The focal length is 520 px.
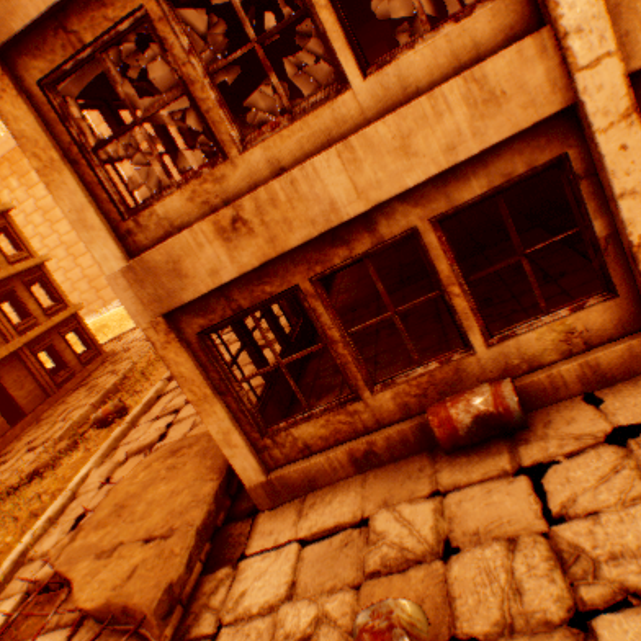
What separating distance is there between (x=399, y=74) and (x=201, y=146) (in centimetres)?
577

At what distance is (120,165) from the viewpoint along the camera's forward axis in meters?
50.7

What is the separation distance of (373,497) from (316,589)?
1.17 meters

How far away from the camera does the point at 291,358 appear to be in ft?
20.0

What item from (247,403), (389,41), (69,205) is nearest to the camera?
(69,205)

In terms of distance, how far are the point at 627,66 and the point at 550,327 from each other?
246 cm

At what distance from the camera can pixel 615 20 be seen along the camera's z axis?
14.6 ft

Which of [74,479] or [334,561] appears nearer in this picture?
[334,561]

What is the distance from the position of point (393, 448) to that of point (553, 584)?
8.43ft

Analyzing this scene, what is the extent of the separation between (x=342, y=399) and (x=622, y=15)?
4.47m

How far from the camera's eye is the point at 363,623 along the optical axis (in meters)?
3.46

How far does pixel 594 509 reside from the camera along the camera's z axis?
420 centimetres

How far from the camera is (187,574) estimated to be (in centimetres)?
567

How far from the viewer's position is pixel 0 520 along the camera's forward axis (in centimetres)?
1038

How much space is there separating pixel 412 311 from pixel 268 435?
3.93m

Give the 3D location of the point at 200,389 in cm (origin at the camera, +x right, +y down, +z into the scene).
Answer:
(-143, 83, 615)

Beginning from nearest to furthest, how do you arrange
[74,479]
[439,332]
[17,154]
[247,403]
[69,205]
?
[69,205] < [247,403] < [439,332] < [74,479] < [17,154]

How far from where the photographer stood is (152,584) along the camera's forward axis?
5506mm

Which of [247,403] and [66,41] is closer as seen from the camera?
[66,41]

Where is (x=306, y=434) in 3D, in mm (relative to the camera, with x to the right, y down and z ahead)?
(-175, 1394, 6346)

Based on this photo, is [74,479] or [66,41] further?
[74,479]

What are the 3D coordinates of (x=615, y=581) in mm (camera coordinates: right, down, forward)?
(2030, 1802, 3605)

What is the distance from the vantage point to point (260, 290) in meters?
5.76
